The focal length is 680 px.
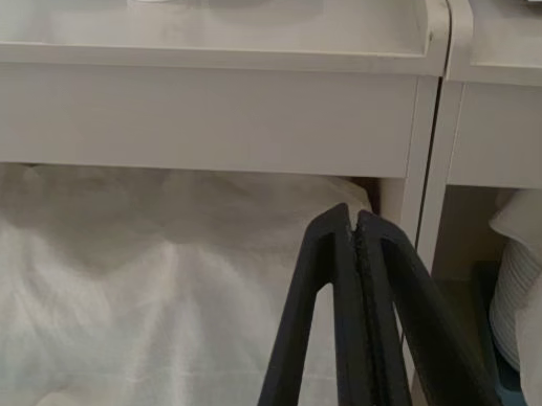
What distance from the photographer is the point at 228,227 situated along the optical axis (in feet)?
2.583

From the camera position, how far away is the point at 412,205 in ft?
1.852

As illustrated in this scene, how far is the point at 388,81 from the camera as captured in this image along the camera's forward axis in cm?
50.2

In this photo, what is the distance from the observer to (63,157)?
571mm

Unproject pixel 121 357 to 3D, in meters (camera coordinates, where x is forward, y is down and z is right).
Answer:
(0.789, 0.179, -0.172)

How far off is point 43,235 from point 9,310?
10.1 centimetres

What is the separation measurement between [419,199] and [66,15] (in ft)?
1.047

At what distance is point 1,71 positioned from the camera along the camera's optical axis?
20.75 inches

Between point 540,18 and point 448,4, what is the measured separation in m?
0.108

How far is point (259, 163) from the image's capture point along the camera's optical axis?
55.5cm

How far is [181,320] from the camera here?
0.765 metres

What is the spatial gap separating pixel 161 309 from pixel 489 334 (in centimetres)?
42.5

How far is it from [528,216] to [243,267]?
0.320 meters

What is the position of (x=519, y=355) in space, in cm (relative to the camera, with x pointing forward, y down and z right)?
(75.9, 17.4, 28.5)

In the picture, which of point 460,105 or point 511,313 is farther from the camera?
point 511,313

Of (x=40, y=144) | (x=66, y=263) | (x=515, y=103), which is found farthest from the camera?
(x=66, y=263)

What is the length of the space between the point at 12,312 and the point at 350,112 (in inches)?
19.66

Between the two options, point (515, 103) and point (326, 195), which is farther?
point (326, 195)

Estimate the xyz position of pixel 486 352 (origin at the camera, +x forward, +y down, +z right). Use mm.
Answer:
(860, 192, 280)

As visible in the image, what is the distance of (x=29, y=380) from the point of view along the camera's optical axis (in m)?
0.831

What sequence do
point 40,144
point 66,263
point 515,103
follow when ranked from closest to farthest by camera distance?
1. point 515,103
2. point 40,144
3. point 66,263

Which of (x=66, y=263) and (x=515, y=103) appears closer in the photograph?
(x=515, y=103)

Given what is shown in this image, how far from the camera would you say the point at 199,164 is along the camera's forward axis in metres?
0.564
